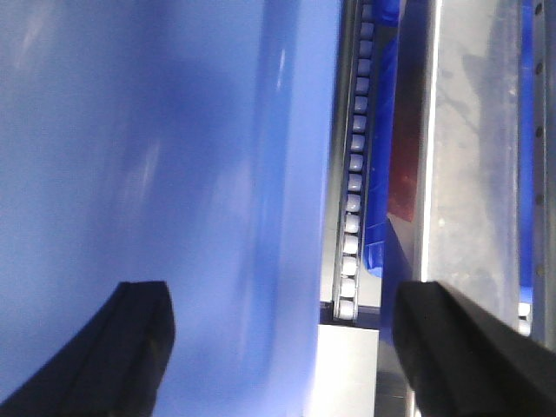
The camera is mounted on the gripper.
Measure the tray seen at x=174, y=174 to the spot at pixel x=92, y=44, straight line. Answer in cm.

Just about 9cm.

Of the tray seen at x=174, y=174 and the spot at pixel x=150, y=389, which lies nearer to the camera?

The spot at pixel x=150, y=389, by the look of it.

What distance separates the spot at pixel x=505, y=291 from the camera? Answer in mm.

Maybe 177mm.

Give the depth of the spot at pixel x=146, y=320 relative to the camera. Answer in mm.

About 91mm from the camera.

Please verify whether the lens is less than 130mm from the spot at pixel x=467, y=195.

no

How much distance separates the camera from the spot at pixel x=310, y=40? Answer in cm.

It's about 17cm away.

